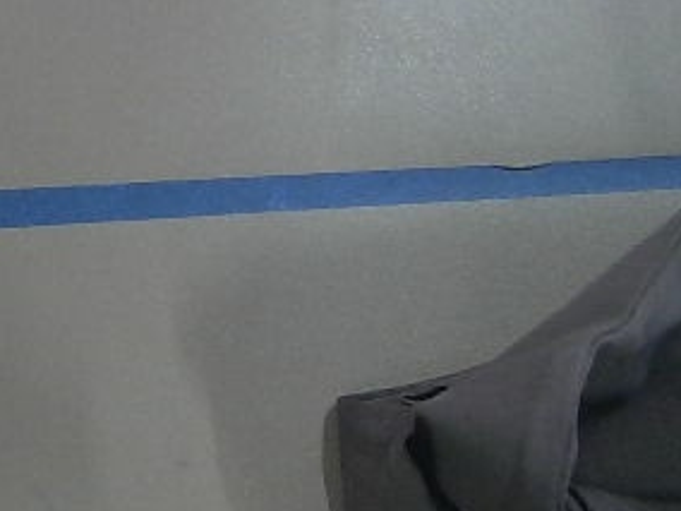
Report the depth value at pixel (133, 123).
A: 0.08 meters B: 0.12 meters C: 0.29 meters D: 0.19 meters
C
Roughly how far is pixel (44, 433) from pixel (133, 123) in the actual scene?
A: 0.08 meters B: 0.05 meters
A
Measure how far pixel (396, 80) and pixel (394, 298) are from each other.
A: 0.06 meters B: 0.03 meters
A
